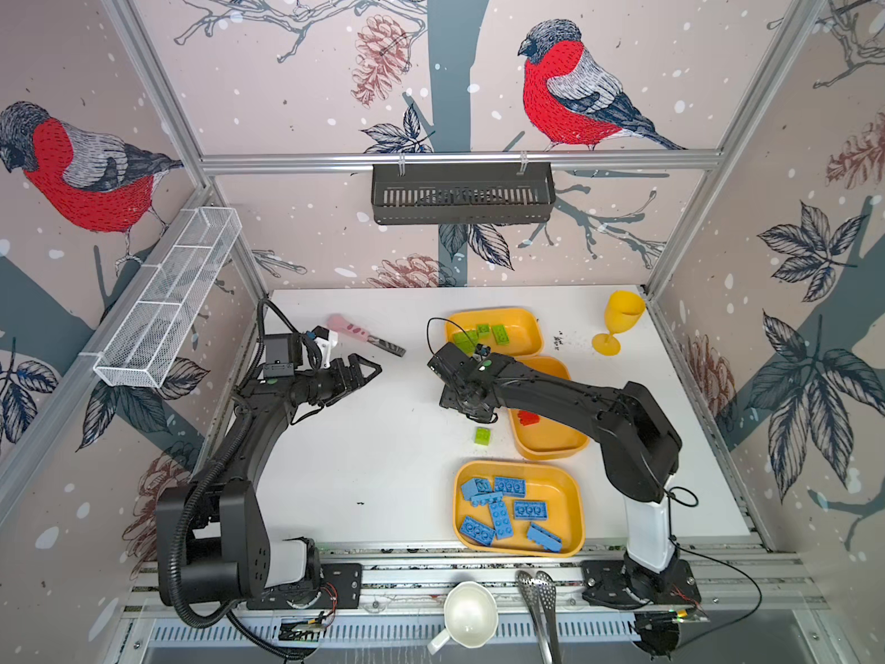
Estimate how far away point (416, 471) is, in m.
0.886
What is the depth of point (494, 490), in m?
0.837
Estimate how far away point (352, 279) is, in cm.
127.2
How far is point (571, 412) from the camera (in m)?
0.558
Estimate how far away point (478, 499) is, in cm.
82.2
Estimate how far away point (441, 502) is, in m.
0.844
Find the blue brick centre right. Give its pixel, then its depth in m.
(525, 510), 0.813 m
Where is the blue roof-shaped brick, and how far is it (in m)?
(471, 487), 0.831 m
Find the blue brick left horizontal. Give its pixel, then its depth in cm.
(473, 528), 79.0 cm
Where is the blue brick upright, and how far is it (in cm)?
(502, 526), 79.9 cm
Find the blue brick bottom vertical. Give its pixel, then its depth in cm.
(482, 499), 82.3 cm
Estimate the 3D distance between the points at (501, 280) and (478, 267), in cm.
8.8
